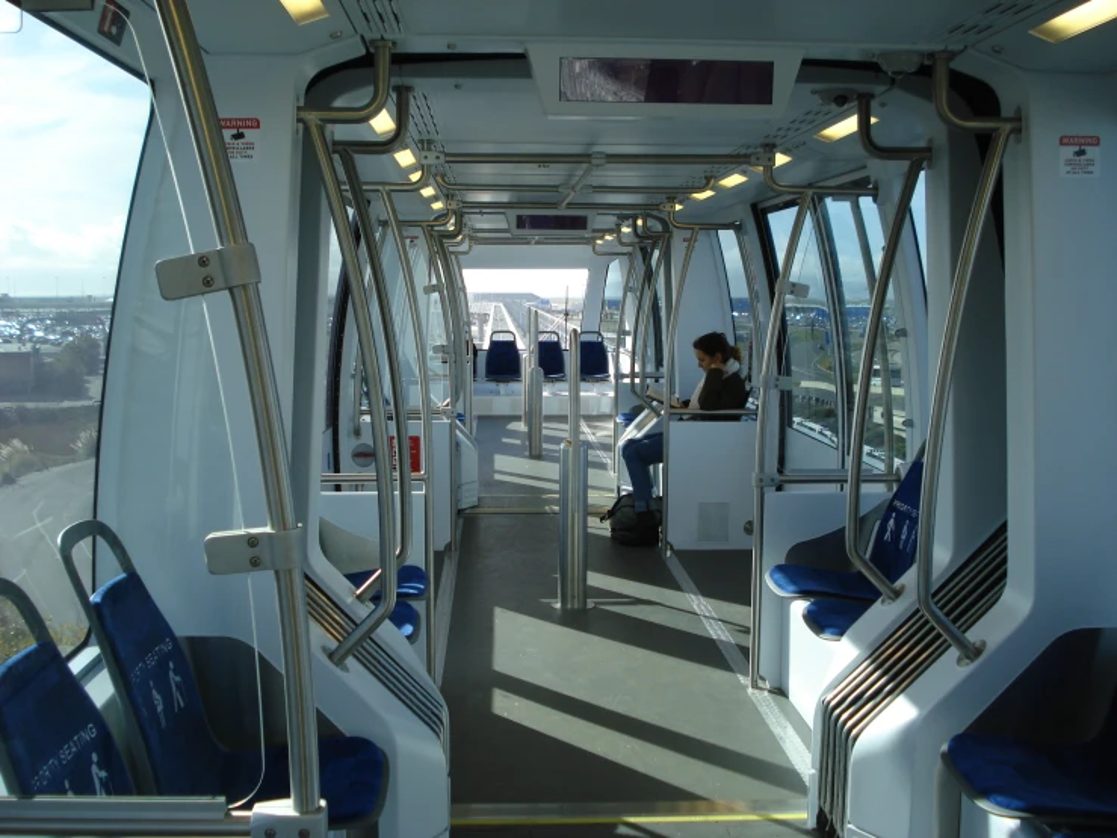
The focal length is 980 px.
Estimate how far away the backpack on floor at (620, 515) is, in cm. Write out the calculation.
Edge pixels: (625, 492), (625, 531)
Physical size: about 27.1 cm
Apparent size = 531 - 492 = 39 px
Depth = focal length * physical size / apparent size = 980 * 27.1 / 39 = 681.0 cm
